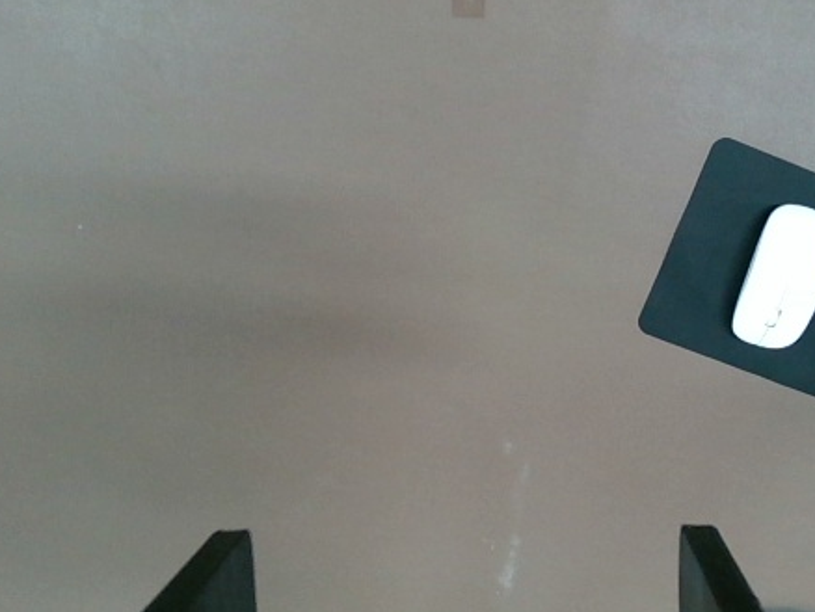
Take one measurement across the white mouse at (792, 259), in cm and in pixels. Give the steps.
Physical size ~ 11.0 cm
Opposite edges: (764, 346), (809, 208)
Size in the image = sqrt((809 - 764)**2 + (346 - 208)**2) = 145 px
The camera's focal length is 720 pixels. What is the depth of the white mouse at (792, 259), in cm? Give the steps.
Depth = focal length * physical size / size in the image = 720 * 11.0 / 145 = 54.6 cm
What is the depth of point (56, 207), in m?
0.554
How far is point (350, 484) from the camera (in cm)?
60.0
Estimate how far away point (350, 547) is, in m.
0.611
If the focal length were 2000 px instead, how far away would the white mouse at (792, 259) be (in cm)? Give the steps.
Depth = focal length * physical size / size in the image = 2000 * 11.0 / 145 = 151.7 cm
